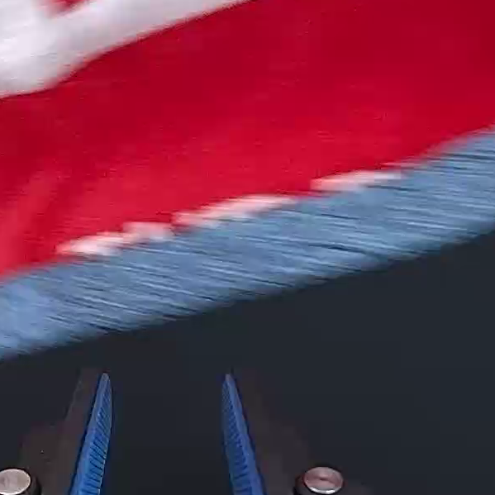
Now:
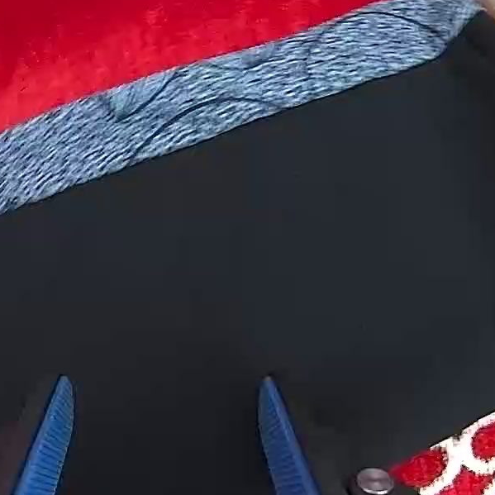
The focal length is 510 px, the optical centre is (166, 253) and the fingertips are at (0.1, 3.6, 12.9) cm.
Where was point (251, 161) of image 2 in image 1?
[332, 311]
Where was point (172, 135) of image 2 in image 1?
[262, 278]
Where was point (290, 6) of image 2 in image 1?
[376, 125]
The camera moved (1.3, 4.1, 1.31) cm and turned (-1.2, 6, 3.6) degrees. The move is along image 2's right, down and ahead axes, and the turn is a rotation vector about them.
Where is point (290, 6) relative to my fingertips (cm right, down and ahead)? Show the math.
In image 1: (376, 125)
Lens distortion: too large to triangulate
Depth: about 20.6 cm
Right of the camera: about 5.6 cm
Down from the camera: about -11.2 cm
From the fingertips = (right, down, depth) - fingertips = (5.6, -11.2, 20.6) - (0.1, 3.6, 12.9) = (5.5, -14.8, 7.7) cm
Between the fingers? no
